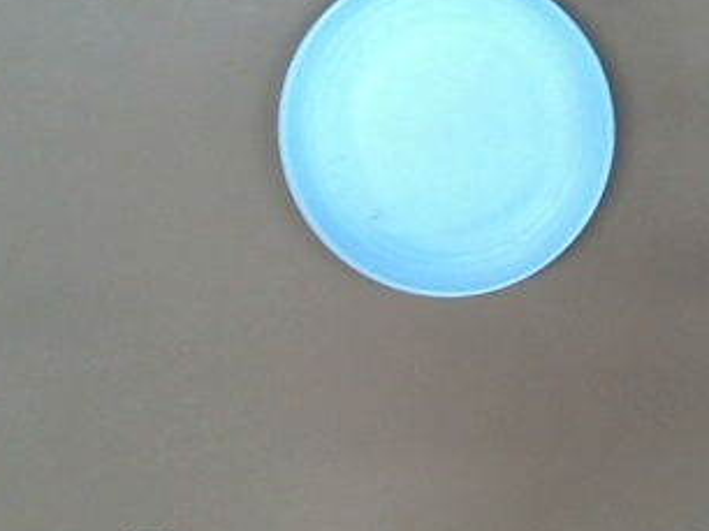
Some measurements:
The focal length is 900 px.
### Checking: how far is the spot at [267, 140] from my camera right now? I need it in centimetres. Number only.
57.5

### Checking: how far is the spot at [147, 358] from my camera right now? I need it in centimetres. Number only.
63.0

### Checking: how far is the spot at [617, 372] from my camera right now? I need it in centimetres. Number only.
58.0

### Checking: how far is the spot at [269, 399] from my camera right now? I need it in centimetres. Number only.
62.4

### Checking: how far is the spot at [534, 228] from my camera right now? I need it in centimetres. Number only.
54.6

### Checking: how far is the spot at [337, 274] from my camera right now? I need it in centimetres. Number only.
59.2

